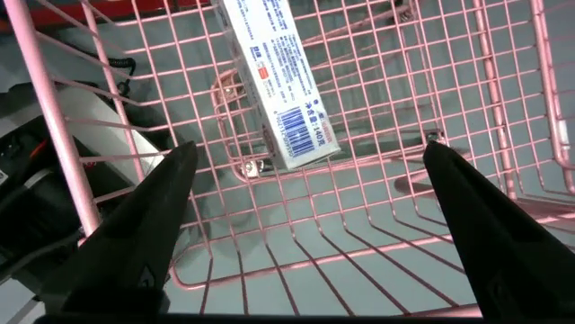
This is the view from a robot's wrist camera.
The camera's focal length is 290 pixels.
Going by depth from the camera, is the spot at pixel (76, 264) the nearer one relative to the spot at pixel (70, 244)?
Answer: yep
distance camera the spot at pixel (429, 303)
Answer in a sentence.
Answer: The depth at the spot at pixel (429, 303) is 971 millimetres.
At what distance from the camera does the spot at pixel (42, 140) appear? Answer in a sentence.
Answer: The spot at pixel (42, 140) has a depth from the camera of 636 millimetres.
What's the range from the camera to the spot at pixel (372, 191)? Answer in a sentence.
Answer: From the viewpoint of this photo, the spot at pixel (372, 191) is 907 millimetres away.
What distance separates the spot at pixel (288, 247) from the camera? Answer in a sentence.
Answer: In camera coordinates, the spot at pixel (288, 247) has a depth of 915 millimetres.
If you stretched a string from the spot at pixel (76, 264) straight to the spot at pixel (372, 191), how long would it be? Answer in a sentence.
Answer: The distance separating the spot at pixel (76, 264) and the spot at pixel (372, 191) is roughly 899 millimetres.
